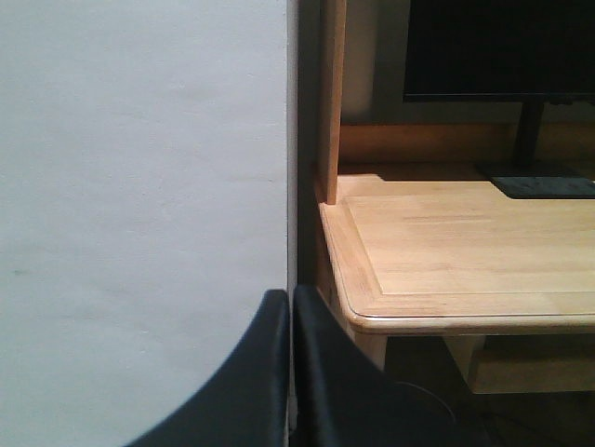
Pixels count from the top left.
distance the spot at (256, 389) and the spot at (104, 278)
Use inches.
Taking depth into account, the spot at (256, 389) and the spot at (104, 278) are 30.6 inches apart.
I want to know how far the spot at (256, 389) is from the camera. Use inches.
Along the camera's viewing axis, the spot at (256, 389) is 2.9 inches out.
I want the depth gap: how far behind the spot at (98, 89) is the spot at (104, 278)? Use inches.
The depth offset of the spot at (104, 278) relative to the spot at (98, 89) is 4.5 inches.
Does the spot at (179, 326) lie farther from the camera than the spot at (131, 131)? Return a boolean.
True
How far off is the spot at (62, 325) from whoever took this picture? Use inches.
The distance between the lens and the spot at (62, 325) is 32.1 inches.
How far are the spot at (62, 325) and the spot at (98, 89) from each other? Use inches.
Measured in 3D, the distance from the spot at (62, 325) to the spot at (98, 89) is 16.7 inches.
What's the distance to the spot at (249, 144) from the camera position? Use inches.
From where the picture was taken, the spot at (249, 144) is about 27.5 inches away.
